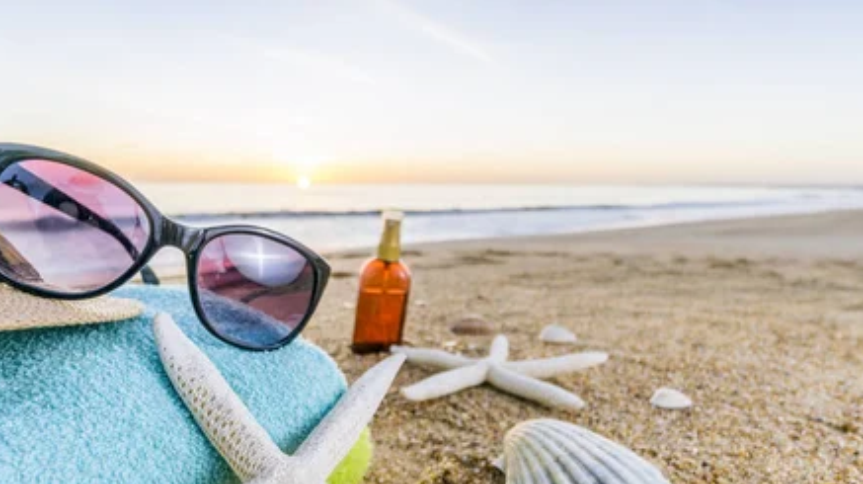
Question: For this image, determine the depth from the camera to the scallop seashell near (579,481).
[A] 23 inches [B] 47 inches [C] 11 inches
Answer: [C] 11 inches

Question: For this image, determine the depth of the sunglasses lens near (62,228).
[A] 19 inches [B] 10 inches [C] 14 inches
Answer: [B] 10 inches

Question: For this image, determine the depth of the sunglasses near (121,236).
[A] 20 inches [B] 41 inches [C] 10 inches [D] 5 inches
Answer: [C] 10 inches

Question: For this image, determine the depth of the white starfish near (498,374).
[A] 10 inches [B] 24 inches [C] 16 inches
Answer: [C] 16 inches

